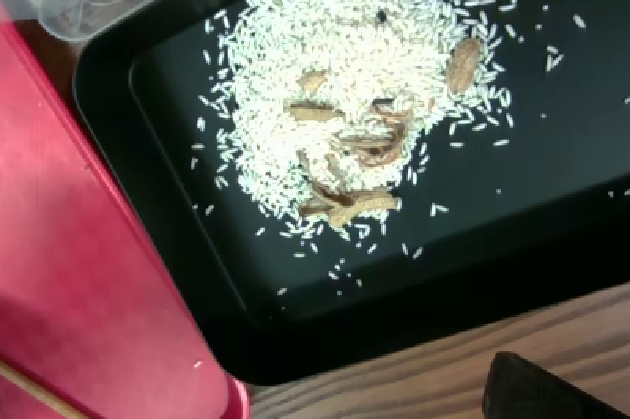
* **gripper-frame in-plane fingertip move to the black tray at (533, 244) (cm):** right: 14 / down: 6
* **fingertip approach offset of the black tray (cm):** 14
